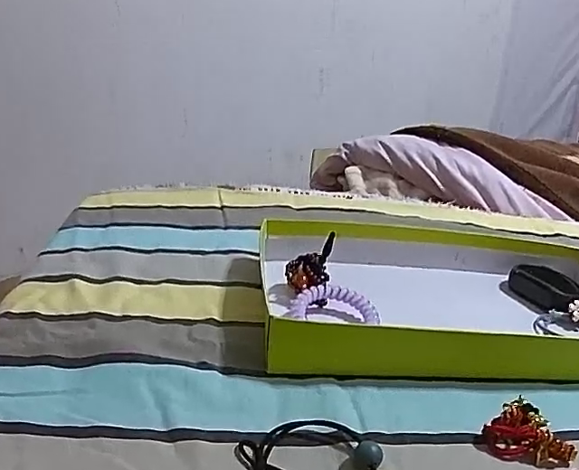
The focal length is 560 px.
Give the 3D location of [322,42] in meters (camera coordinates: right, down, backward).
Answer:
(0.086, -0.558, -1.525)

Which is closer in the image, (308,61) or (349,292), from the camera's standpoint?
(349,292)

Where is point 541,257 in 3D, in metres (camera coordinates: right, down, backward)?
(0.213, 0.011, -0.441)

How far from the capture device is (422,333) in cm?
28.4

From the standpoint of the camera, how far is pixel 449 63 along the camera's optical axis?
180.0 centimetres

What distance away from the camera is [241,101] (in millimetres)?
1467

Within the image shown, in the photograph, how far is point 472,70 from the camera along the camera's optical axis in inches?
73.68

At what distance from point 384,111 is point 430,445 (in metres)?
1.58

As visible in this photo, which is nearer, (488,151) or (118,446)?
(118,446)

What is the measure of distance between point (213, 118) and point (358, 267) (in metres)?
1.10

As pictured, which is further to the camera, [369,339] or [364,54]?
[364,54]

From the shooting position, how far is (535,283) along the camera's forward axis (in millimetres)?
393

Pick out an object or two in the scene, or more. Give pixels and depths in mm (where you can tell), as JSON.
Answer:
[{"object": "red-gold ornament", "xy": [525, 432], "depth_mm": 244}, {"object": "black bead tie", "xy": [317, 459]}, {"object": "purple spiral tie", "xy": [335, 305]}, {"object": "lime-green box", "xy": [470, 360], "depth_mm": 293}, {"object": "striped table", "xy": [109, 409], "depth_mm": 253}]

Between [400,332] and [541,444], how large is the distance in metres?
0.09

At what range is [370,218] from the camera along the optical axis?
527 millimetres

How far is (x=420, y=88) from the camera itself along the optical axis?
177.6cm

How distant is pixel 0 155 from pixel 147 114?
0.37 meters

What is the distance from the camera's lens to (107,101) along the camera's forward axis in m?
1.28
